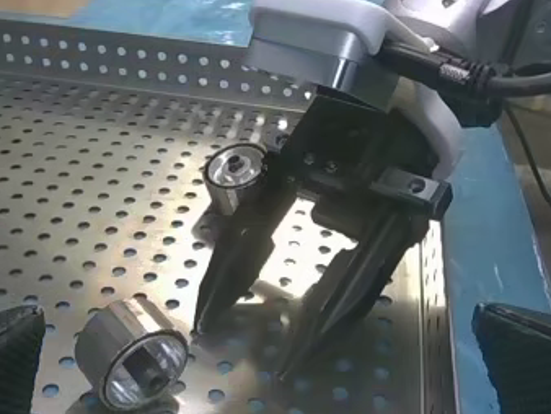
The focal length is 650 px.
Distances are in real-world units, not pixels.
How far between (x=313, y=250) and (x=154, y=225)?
0.079 meters

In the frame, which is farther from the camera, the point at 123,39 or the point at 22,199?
the point at 123,39

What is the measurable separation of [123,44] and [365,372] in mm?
297

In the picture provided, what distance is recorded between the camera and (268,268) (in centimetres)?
29.2

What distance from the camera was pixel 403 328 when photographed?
0.266 metres

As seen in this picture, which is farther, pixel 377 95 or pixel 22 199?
pixel 22 199

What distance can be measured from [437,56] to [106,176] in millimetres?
197

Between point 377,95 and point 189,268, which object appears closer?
point 377,95

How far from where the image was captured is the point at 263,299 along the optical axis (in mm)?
273

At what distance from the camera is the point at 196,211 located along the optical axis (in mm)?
327

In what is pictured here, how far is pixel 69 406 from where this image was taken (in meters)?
0.210

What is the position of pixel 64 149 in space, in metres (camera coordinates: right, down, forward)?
(-0.126, -0.034, 0.370)

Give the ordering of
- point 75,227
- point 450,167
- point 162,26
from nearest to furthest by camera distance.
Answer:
point 450,167, point 75,227, point 162,26

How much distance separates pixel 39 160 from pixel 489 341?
30.7 cm

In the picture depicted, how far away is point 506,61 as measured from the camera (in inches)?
11.34

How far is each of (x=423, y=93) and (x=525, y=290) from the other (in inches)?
4.06

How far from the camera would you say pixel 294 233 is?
31.9 centimetres

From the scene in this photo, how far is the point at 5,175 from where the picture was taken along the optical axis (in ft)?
1.104

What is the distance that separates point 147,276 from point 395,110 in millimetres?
125

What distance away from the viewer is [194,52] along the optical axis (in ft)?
1.428

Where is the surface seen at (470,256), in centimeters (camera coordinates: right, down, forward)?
(8.8, 2.4, 30.8)

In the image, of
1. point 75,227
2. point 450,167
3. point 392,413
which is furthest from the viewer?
point 75,227

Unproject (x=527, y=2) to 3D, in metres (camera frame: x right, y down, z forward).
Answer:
(0.097, -0.079, 0.272)
